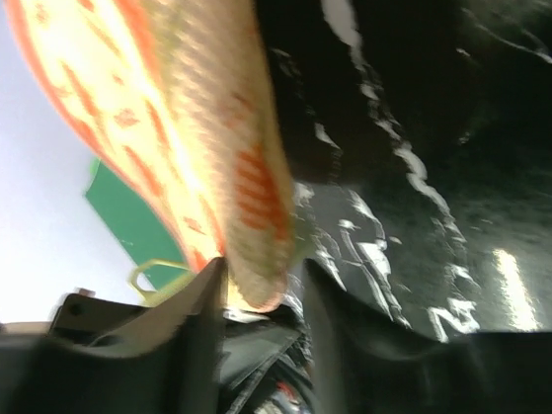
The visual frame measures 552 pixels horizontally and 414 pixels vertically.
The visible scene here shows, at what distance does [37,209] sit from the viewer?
0.713 meters

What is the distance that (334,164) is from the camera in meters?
0.162

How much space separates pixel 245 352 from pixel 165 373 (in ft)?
0.438

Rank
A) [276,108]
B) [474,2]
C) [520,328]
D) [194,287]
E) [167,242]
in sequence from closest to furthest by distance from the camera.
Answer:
[474,2] → [194,287] → [520,328] → [276,108] → [167,242]

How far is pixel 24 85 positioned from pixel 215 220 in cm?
73.4

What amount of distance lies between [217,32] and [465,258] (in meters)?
0.107

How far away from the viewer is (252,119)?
0.117 metres

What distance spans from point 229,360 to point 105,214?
59.0 cm

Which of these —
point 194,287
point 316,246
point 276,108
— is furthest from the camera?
point 316,246

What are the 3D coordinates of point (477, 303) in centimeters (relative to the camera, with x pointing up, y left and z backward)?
(-3.5, -7.4, -14.1)

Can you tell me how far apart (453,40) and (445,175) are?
0.133ft

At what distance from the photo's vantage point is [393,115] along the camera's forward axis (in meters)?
0.121

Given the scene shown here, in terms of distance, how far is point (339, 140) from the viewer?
0.493 feet

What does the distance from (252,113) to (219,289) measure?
0.187ft

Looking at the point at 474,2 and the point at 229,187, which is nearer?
the point at 474,2

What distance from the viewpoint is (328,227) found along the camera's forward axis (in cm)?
19.9

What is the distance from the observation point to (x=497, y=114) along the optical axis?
0.095 meters

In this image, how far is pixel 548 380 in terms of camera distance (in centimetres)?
3.1

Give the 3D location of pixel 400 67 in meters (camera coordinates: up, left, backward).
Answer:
(0.039, -0.035, -0.109)

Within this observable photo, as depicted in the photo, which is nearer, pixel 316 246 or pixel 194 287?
pixel 194 287

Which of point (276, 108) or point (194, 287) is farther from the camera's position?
point (276, 108)

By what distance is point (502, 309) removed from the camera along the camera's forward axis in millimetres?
133

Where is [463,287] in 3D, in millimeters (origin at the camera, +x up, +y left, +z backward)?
(-29, -69, -143)
